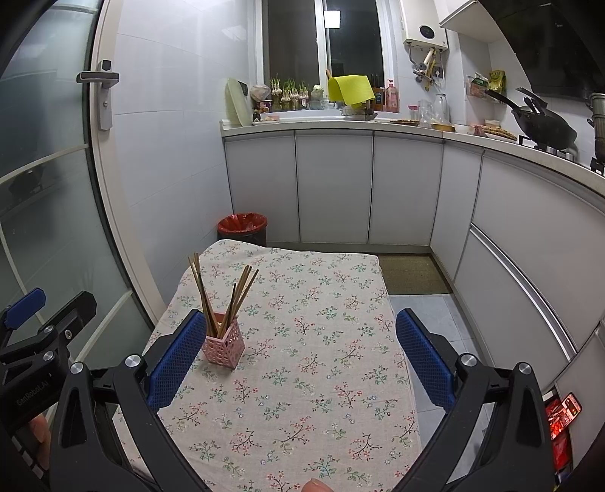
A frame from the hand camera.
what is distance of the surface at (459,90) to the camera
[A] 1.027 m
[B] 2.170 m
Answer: [A] 1.027 m
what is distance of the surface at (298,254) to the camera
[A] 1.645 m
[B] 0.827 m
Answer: [B] 0.827 m
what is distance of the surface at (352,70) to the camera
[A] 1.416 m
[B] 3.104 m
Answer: [A] 1.416 m
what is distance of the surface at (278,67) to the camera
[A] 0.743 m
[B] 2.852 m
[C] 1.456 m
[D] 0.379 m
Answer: [C] 1.456 m
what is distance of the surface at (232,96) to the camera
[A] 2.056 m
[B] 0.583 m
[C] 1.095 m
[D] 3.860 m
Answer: [C] 1.095 m
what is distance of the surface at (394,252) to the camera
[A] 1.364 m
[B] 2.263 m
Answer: [A] 1.364 m
